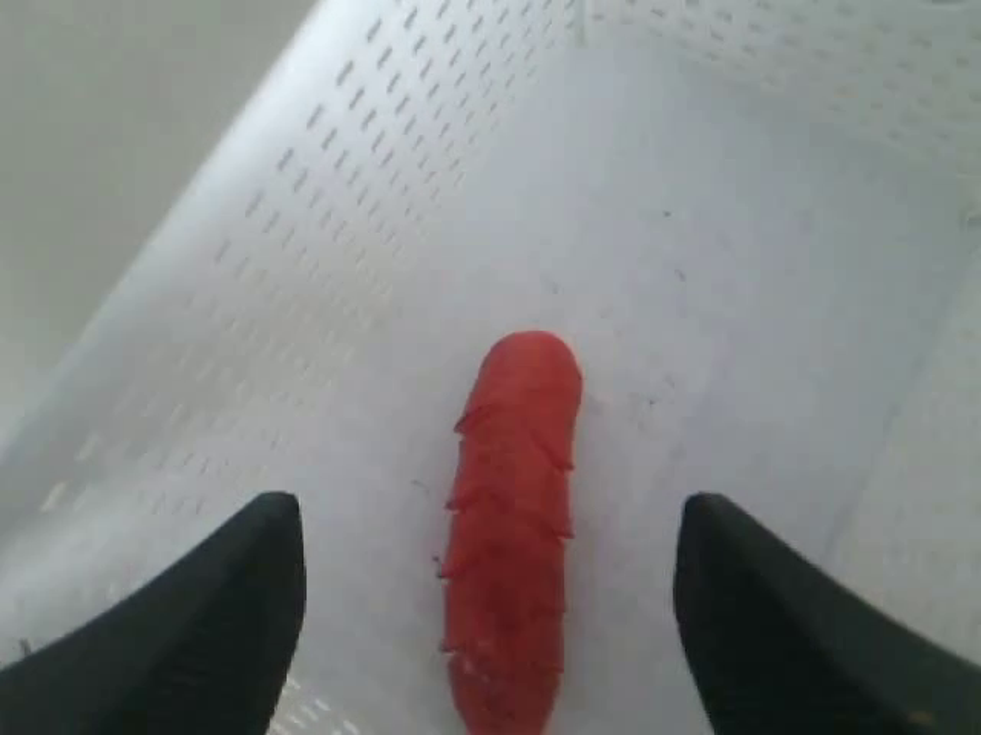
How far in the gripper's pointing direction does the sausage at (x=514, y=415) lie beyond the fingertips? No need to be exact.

The remaining forward travel before the fingers are even with the sausage is 6cm.

